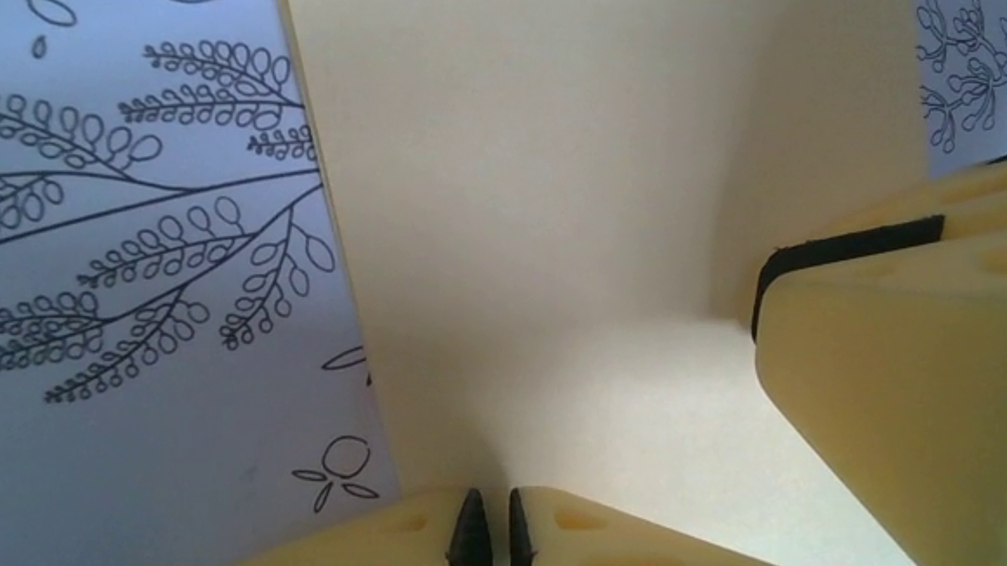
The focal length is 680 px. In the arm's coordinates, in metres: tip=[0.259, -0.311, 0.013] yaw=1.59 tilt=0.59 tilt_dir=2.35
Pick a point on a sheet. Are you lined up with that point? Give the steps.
Sheet: at (612, 111)
Going straight down, the gripper lands at: (489, 514)
Offset right in the picture ≈ 0.020 m
Offset up in the picture ≈ 0.057 m
Picture right, in the arm's axes = (cos(yaw), sin(yaw)) = (cos(1.59), sin(1.59)) = (-0.019, 1.000)
Picture up, in the arm's axes = (-sin(yaw), cos(yaw)) = (-1.000, -0.019)
Move = offset right × picture right + offset up × picture up = 0.020 × (-0.019, 1.000) + 0.057 × (-1.000, -0.019) = (-0.057, 0.019) m
Target = tip + move = (0.259, -0.311) + (-0.057, 0.019) = (0.202, -0.292) m
Length of the move = √((-0.057)² + 0.019²) = 0.060 m
Lined up (within 0.02 m)? 0.060 ≥ 0.02, so no
